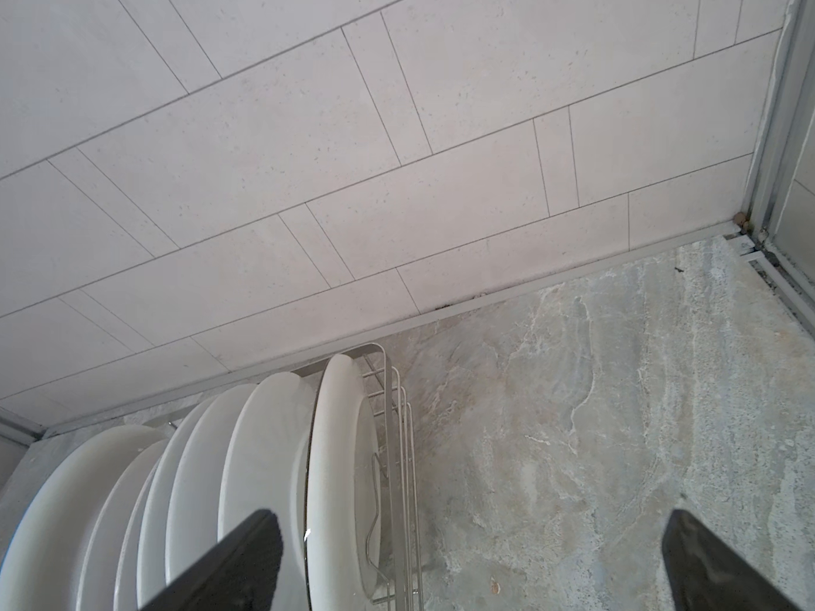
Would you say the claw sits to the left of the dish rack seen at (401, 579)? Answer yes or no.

No

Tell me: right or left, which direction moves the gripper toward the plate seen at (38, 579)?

left

